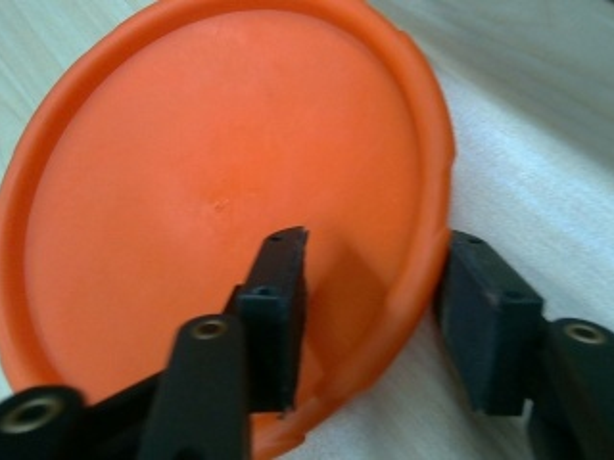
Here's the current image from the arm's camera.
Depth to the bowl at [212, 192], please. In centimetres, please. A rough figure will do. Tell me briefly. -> I'd say 14 centimeters.
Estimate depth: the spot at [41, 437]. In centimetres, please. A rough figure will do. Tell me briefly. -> I'd estimate 5 centimeters.
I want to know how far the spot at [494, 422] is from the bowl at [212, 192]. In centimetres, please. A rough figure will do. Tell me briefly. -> 10 centimeters
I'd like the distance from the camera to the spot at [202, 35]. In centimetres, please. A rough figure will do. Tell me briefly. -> It's roughly 15 centimeters from the lens.
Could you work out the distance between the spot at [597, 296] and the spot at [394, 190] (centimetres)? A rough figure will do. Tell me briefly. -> Approximately 6 centimeters.
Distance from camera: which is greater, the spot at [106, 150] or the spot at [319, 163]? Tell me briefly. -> The spot at [106, 150] lies farther out.
